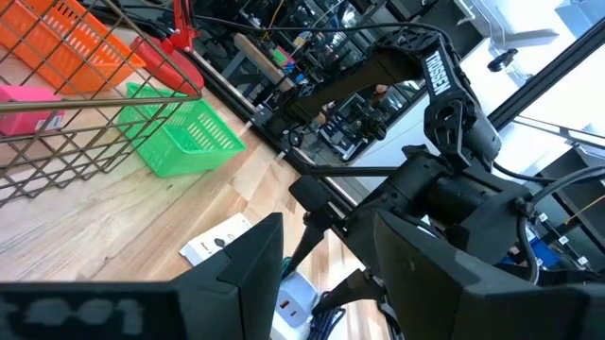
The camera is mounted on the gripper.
- Please say which is closer to the gripper's fingertips: the pink cube at (22, 123) or the orange bin at (104, 66).
- The pink cube.
- Where the orange bin at (104, 66) currently is, that's where the green basket at (194, 143) should go; what's the move in the camera's left/right, up/down and forward/back directions? (in mm)
- Left by 54 millimetres / up by 74 millimetres / back by 135 millimetres.
